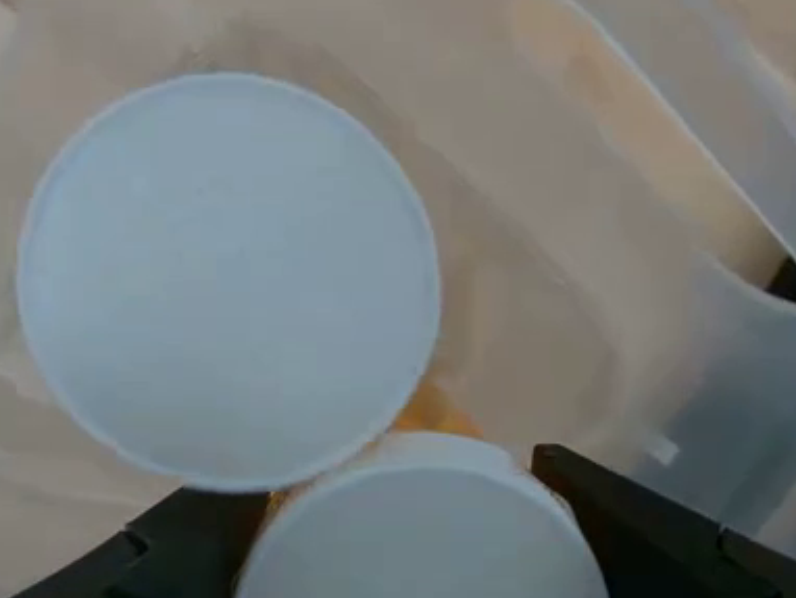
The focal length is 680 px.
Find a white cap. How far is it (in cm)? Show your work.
Pixel: (426, 588)
Edges: (242, 578), (601, 578)
Span in the image = 601 - 242 = 359 px
Actual span ≈ 3.9 cm
Depth = focal length * actual span / span in the image = 680 * 3.9 / 359 = 7.4 cm
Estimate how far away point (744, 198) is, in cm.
15.3
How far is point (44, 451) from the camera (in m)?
0.148
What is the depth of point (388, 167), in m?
0.066
